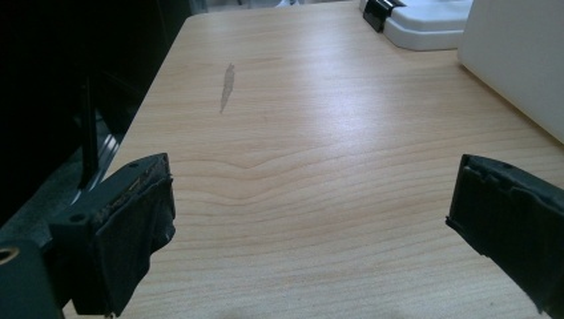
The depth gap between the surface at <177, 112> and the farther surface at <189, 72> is 5.1cm.
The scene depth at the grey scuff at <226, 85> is 25.1cm.
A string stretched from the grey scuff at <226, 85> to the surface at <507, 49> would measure 21.5cm.
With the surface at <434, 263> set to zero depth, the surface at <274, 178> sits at 4.2cm.
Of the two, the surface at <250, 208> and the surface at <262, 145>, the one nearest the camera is the surface at <250, 208>.
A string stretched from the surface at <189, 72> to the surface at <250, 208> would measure 18.0cm.
